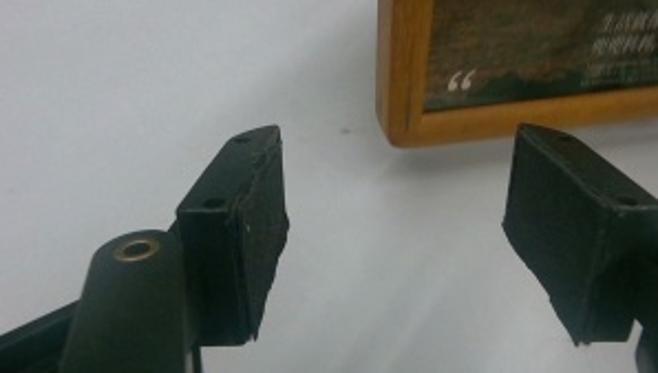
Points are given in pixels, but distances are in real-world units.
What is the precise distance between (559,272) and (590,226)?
0.56 inches

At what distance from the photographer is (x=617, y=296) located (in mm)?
74

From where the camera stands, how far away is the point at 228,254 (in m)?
0.080

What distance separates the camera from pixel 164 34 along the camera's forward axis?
26.1 centimetres

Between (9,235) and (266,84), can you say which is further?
(266,84)

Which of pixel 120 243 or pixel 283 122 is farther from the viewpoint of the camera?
pixel 283 122

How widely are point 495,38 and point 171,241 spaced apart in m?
0.143

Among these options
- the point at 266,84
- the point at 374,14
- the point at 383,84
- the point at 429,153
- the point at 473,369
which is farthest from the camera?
the point at 374,14

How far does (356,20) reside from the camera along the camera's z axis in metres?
0.272

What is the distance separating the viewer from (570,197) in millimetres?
77

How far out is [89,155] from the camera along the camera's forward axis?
21.1 centimetres

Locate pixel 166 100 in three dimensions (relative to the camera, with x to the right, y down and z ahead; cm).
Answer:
(-7.6, -4.1, 23.1)

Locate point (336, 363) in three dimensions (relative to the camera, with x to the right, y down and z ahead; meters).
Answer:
(0.003, 0.059, 0.160)

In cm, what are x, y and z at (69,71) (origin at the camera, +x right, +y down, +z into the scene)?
(-12.5, -5.6, 24.2)

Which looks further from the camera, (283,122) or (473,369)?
(283,122)

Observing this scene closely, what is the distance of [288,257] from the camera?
0.602ft

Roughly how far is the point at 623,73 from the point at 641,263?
15.0cm

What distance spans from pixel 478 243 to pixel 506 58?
0.073 metres

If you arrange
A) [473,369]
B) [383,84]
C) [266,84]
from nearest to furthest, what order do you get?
[473,369], [383,84], [266,84]

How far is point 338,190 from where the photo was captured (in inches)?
7.96

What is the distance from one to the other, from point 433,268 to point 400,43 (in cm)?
8.4

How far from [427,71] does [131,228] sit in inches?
5.00

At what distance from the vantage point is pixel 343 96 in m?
0.236
